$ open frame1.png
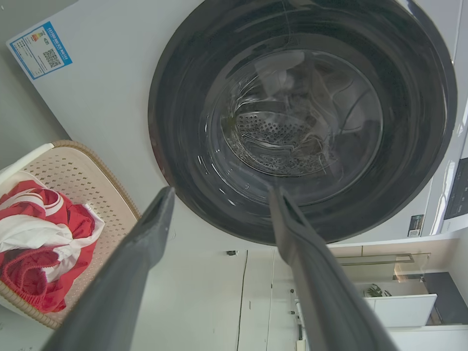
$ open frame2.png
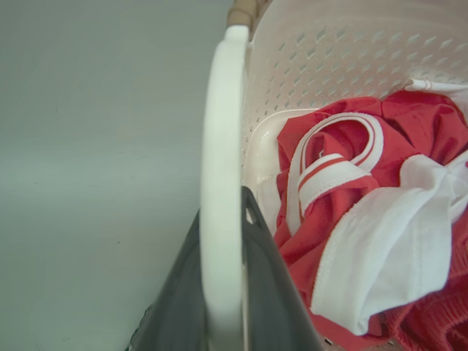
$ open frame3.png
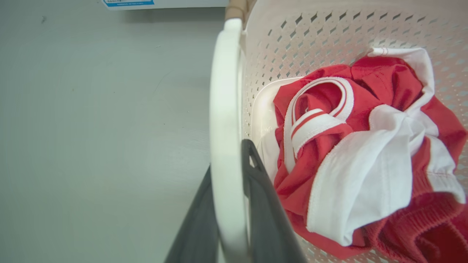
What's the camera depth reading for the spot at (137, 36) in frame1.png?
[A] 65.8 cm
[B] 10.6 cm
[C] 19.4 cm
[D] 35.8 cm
D
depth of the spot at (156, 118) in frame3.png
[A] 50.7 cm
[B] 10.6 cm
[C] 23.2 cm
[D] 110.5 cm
C
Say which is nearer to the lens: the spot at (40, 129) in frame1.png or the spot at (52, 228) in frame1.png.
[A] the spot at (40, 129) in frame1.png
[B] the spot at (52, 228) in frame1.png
B
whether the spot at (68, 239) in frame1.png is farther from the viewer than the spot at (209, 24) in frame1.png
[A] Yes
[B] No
A
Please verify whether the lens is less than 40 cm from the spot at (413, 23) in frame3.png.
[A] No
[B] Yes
B
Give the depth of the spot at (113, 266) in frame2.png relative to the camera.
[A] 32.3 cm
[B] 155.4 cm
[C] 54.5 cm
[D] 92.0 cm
A
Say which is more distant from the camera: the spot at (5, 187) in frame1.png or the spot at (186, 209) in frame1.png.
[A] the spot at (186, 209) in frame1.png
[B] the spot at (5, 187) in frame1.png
A
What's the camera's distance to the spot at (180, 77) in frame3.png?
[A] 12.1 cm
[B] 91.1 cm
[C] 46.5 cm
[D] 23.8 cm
D
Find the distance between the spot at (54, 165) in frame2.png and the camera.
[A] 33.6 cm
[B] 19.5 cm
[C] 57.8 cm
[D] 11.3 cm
A
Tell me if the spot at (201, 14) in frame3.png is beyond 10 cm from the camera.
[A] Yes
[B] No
A
